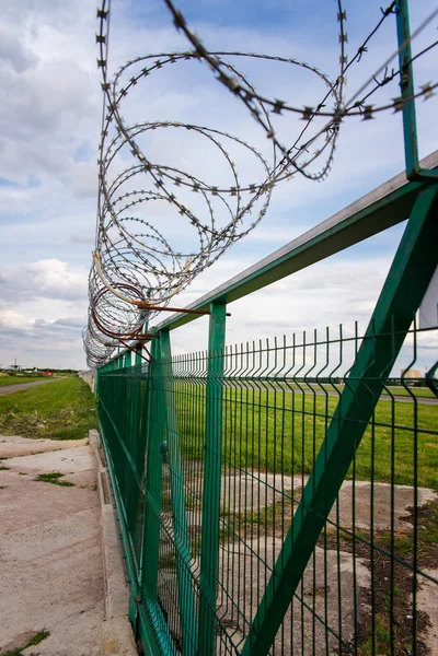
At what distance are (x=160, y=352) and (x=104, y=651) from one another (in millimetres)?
2513

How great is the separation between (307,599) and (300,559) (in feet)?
13.6

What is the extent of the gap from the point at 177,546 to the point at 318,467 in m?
2.17

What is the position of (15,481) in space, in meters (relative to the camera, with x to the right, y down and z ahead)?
(-4.37, 3.31, 11.95)

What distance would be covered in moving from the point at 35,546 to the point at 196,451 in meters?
5.55

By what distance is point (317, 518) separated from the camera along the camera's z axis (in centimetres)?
172

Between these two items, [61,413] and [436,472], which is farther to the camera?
[61,413]

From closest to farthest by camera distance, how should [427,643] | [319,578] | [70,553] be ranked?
1. [427,643]
2. [319,578]
3. [70,553]

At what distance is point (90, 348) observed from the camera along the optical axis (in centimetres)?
2228

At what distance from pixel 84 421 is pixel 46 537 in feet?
58.9

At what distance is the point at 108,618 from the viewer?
5027mm

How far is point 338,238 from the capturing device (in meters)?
1.95

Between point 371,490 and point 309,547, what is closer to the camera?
point 371,490

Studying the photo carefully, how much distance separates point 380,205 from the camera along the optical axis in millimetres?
1670

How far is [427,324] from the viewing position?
53.3 inches

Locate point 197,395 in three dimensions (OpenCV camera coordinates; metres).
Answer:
(-0.12, 0.38, 3.11)

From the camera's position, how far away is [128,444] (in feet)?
21.9

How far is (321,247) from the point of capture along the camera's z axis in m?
2.06

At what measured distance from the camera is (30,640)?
5000 mm

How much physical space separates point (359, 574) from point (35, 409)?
29544 mm

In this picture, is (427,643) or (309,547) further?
(427,643)

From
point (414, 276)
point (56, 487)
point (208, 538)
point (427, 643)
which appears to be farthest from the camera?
point (56, 487)

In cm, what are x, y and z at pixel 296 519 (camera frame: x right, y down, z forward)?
(25, 63, 181)
